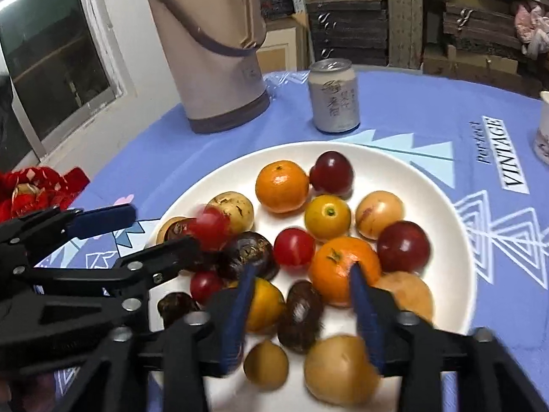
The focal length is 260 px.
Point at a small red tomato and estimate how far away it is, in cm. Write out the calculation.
Position in the image: (295, 245)
Endpoints: (285, 268), (301, 229)
Apparent size = sqrt((301 - 285)**2 + (268 - 229)**2) = 42 px
Actual size ~ 2.9 cm
Depth = focal length * actual size / apparent size = 260 * 2.9 / 42 = 18.0 cm
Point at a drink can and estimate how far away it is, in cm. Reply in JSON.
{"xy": [332, 79], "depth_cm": 28.8}
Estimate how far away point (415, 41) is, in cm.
97.2
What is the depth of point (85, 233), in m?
0.136
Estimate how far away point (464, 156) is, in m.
0.267
